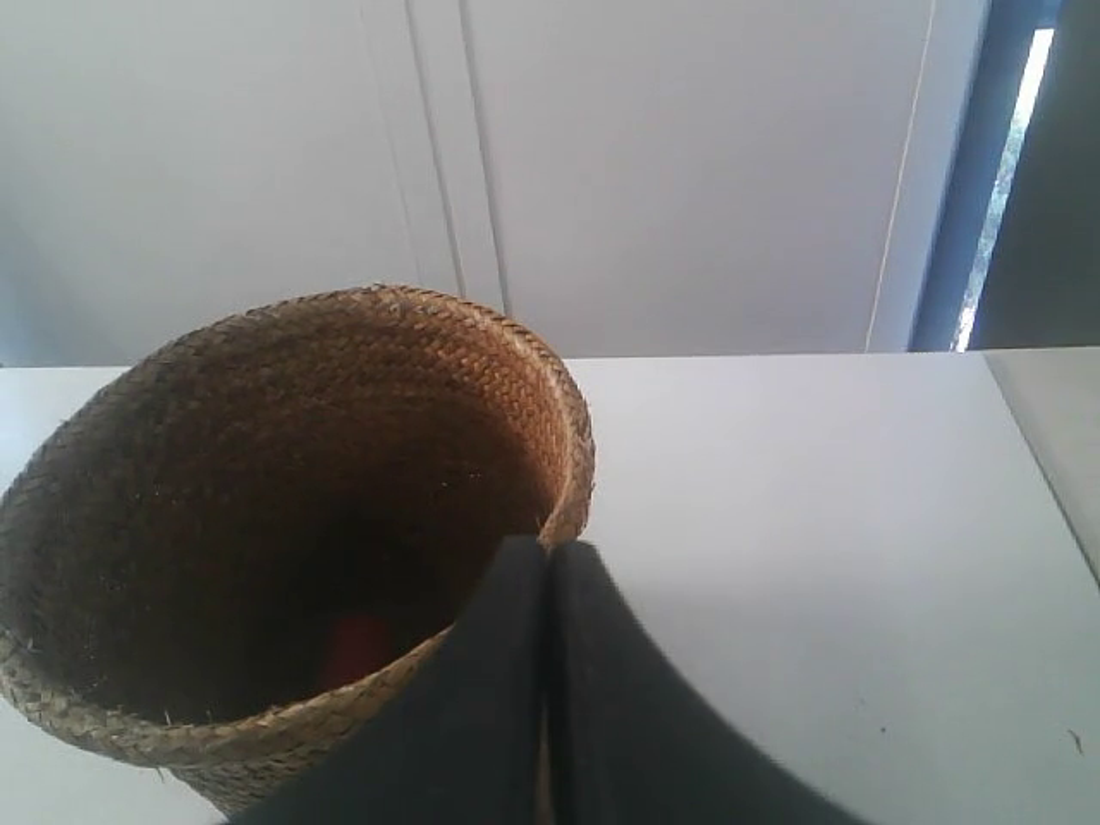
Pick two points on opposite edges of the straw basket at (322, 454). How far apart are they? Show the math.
Physical size ≈ 25.5 cm
Edges: (41, 726), (501, 317)
Size in pixels = √((501 − 41)² + (726 − 317)²) = 616 px
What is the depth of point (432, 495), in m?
0.542
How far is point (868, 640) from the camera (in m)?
0.544
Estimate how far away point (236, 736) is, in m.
0.284
